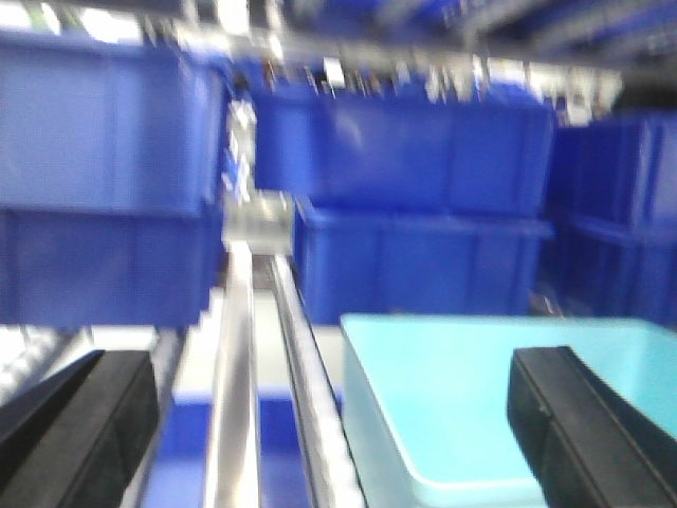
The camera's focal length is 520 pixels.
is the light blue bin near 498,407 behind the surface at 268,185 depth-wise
no
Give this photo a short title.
Gripper View of Storage Bins
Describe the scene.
A pale aqua bin sits on the right, with shiny metal rails running toward the background beside it. Behind them are stacked dark blue bins, all rather blurry. Two dark gripper fingers reach in from the lower corners.
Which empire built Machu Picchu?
The Inca Empire built Machu Picchu in the 15th century.
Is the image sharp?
No, it's quite blurry.
